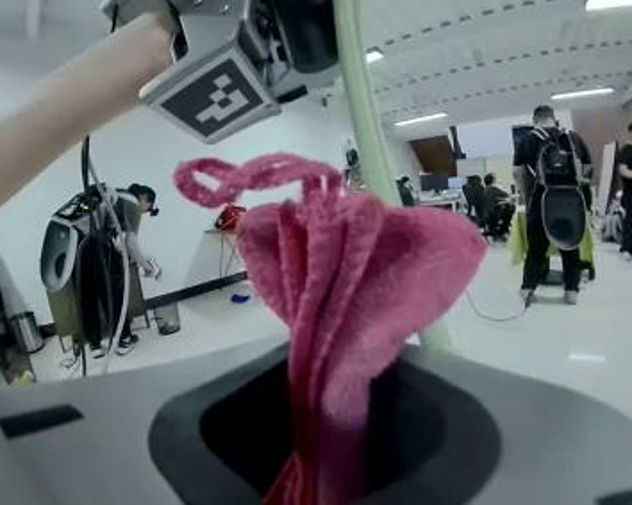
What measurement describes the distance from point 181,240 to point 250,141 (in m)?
1.646

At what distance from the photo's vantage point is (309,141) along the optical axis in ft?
14.390

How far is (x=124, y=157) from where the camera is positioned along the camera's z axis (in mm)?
2336

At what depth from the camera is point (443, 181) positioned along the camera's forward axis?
5.105 meters

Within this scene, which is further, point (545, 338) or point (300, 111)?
point (300, 111)

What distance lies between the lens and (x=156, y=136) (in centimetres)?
254.1

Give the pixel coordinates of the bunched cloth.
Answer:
[347,272]

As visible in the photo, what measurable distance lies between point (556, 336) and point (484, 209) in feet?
9.823

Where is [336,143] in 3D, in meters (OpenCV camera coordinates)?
(0.399, -2.121, 4.943)

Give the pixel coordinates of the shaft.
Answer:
(365, 86)

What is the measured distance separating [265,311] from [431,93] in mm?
5010

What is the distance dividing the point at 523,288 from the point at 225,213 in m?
3.171

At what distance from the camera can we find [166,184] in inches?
107.00

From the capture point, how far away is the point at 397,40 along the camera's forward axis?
2.631 meters

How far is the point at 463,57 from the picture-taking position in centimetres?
300.8

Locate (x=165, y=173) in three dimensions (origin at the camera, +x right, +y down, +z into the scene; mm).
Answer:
(-1686, -818, 2680)

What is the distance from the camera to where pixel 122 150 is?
2310 millimetres

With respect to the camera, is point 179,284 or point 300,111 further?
point 300,111

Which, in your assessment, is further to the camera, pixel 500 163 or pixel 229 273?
pixel 500 163
